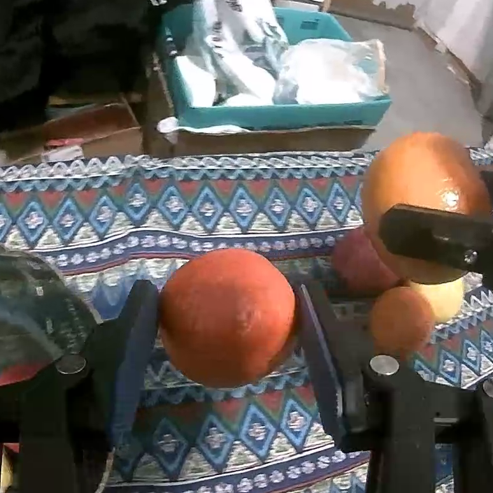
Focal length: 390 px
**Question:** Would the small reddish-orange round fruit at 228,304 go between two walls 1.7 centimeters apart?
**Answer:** No

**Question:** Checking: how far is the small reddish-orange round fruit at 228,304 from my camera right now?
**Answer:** Approximately 10.6 centimeters.

